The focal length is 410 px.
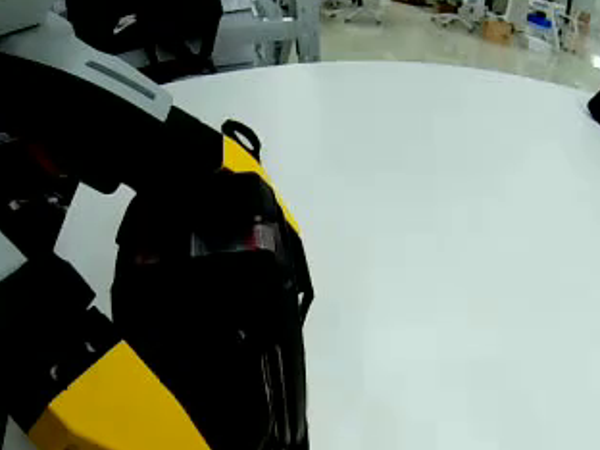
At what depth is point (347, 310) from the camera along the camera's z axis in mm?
176

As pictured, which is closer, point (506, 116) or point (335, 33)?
point (506, 116)

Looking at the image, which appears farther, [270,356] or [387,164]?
[387,164]

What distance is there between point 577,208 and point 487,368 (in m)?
0.172

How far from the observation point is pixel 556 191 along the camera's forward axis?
10.26 inches

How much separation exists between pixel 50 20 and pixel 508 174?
0.284m

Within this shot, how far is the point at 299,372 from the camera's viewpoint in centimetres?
8.5

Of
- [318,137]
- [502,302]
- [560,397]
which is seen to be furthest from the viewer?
[318,137]

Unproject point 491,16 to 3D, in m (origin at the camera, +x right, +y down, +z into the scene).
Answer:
(1.823, -2.095, 3.233)

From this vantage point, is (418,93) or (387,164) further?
(418,93)

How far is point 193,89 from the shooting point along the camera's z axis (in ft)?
1.324

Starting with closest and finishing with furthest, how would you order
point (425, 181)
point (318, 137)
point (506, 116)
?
1. point (425, 181)
2. point (318, 137)
3. point (506, 116)

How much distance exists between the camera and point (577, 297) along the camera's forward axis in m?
0.186

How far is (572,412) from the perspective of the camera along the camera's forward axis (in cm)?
13.6

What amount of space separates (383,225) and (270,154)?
10.0 cm

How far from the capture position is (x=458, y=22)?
3428 mm

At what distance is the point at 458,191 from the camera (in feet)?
0.814

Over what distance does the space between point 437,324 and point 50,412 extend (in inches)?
6.20

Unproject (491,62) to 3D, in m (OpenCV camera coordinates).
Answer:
(1.454, -1.316, 2.714)

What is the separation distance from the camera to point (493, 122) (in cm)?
33.8

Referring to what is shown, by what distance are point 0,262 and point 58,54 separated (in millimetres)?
81

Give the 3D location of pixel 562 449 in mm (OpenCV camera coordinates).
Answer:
(113, 82, 124)

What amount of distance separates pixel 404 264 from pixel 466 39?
3.683 metres
